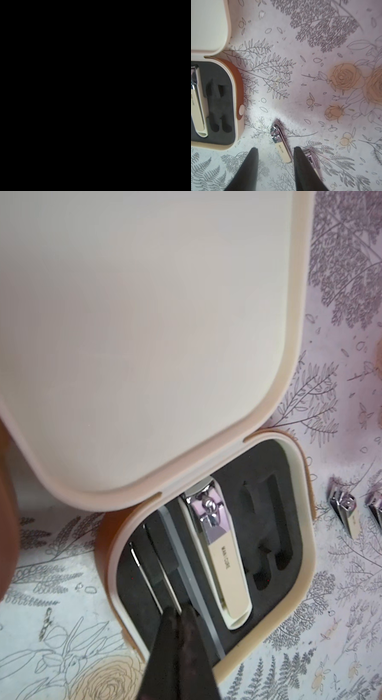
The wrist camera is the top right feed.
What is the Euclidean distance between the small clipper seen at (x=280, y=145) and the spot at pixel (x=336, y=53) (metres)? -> It comes to 0.116 metres.
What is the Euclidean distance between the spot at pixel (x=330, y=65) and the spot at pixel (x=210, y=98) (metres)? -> It comes to 0.146 metres.
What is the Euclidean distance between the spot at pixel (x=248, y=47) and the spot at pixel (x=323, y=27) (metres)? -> It comes to 0.081 metres.
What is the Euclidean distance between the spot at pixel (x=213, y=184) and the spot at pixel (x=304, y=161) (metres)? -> It comes to 0.191 metres.
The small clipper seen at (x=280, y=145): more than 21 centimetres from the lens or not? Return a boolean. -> False
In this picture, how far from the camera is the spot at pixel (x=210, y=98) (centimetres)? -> Somewhere near 12.6 centimetres.
